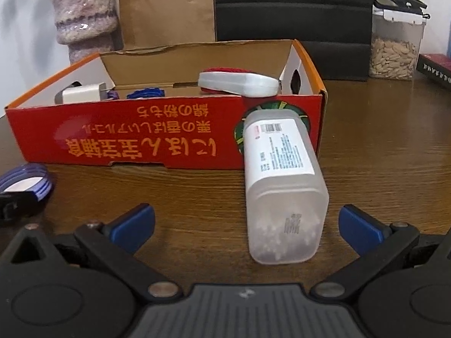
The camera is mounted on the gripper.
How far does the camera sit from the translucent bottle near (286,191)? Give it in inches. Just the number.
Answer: 5.0
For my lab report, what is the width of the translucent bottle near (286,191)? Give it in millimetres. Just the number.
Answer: 38
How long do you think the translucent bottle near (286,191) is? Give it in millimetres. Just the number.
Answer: 98
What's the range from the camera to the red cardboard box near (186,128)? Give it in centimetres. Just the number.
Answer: 22.0
